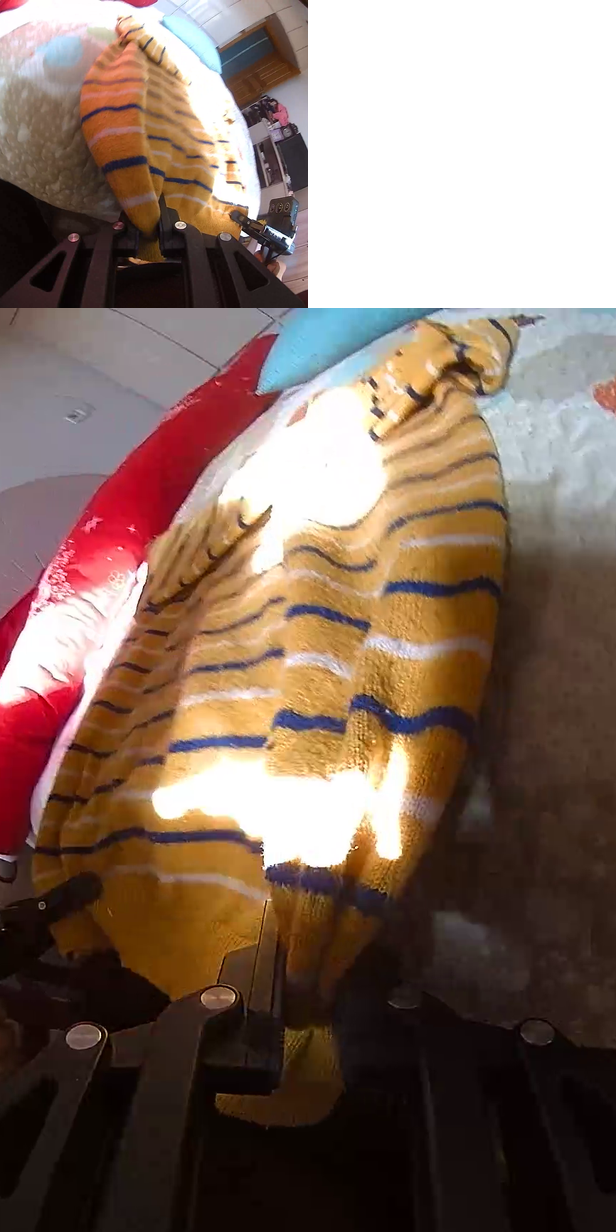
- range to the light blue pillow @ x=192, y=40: 21 inches
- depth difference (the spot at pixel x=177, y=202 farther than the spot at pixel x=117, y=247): 3 inches
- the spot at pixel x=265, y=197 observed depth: 46 inches
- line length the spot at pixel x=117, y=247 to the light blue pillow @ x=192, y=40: 32 inches
